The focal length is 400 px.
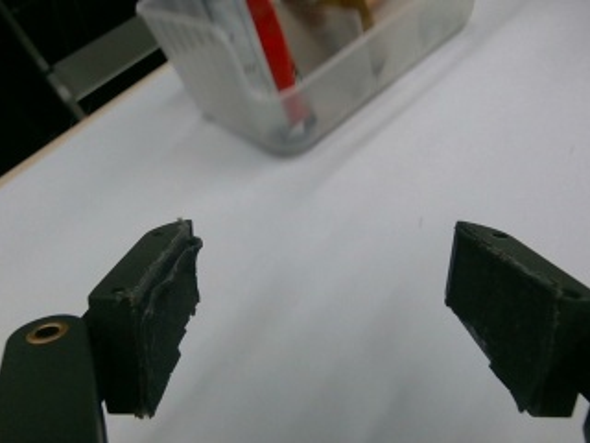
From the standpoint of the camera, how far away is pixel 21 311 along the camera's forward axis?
239 mm

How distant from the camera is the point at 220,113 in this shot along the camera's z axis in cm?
30.2

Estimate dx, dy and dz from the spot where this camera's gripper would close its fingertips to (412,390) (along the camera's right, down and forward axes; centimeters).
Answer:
(3.9, 6.0, 4.6)

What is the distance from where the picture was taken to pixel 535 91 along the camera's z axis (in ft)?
0.848

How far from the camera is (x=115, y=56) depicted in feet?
5.243

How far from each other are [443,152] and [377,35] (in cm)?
8.3

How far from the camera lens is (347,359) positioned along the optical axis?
0.174 metres

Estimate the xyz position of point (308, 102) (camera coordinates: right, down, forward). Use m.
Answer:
(0.008, -0.071, 0.240)

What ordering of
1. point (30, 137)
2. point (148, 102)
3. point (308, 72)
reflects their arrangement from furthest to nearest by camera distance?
point (30, 137) → point (148, 102) → point (308, 72)

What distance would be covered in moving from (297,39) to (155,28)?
0.103 metres

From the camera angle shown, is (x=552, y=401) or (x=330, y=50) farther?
(x=330, y=50)

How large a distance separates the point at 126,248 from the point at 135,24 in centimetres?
168.5

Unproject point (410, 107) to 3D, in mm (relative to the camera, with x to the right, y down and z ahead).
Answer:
(79, -78, 277)

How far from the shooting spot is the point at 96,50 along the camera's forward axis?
1539mm

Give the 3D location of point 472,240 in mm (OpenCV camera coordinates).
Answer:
(40, 4, 92)

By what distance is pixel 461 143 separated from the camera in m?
0.244

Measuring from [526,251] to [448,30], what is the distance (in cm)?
28.5

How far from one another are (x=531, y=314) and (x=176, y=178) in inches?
10.01

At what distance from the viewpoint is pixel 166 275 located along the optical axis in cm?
8.0

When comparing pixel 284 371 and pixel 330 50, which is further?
pixel 330 50

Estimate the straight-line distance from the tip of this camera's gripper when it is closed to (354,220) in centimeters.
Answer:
11.4

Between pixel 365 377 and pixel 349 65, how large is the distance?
0.585 feet

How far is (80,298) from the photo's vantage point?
0.767 feet

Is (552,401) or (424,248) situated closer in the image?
(552,401)

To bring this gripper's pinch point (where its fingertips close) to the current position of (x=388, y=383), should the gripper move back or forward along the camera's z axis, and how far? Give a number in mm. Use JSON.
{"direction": "forward", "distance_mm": 50}

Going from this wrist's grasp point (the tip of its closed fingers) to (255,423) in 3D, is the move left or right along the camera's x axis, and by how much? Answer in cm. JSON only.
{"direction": "left", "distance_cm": 2.4}

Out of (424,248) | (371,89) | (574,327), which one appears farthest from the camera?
(371,89)
